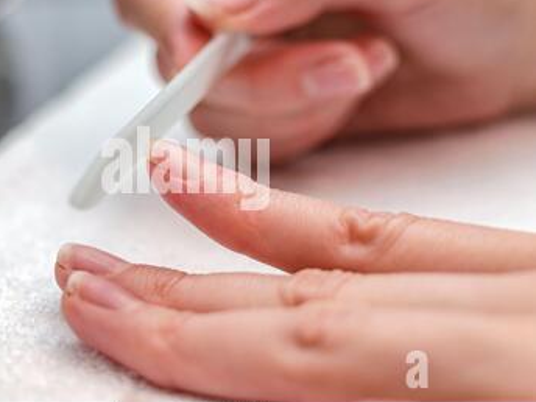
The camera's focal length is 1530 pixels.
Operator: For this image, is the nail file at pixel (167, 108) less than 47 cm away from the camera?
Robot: yes
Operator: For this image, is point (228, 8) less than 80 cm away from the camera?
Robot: yes
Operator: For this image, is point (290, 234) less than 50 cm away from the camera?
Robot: yes
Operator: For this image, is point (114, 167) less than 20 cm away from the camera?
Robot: no
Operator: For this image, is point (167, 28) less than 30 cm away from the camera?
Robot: no
